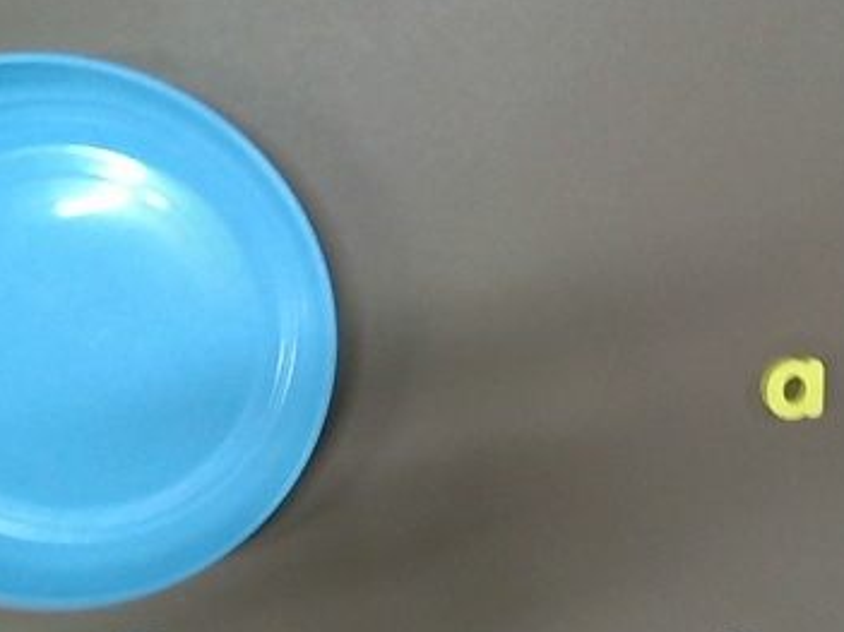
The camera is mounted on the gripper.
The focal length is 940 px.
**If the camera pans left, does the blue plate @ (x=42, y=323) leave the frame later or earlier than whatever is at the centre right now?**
Later.

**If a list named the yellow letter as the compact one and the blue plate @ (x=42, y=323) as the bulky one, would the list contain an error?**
No.

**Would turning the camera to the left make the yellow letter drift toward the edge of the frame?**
Yes.

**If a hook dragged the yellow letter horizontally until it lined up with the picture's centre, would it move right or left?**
Left.

